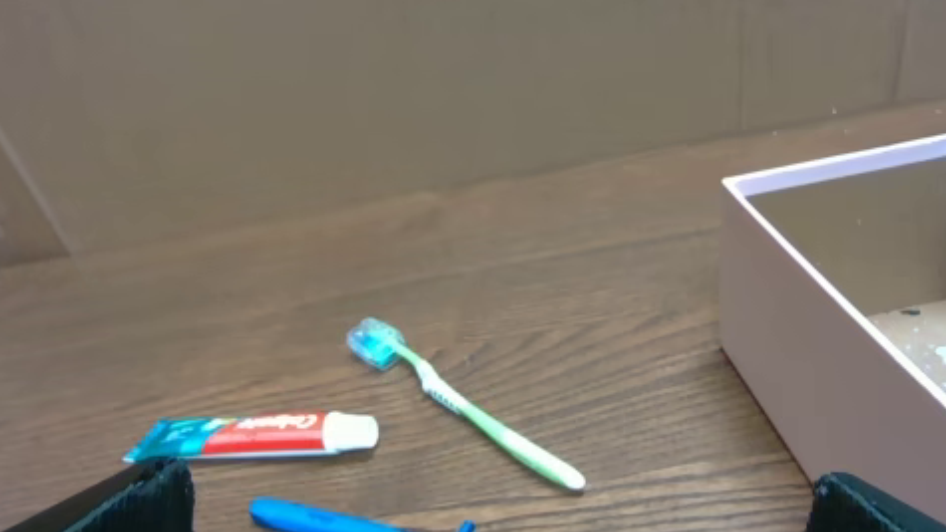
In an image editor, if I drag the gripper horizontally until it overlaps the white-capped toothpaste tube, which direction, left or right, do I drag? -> left
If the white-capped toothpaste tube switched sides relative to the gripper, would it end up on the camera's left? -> no
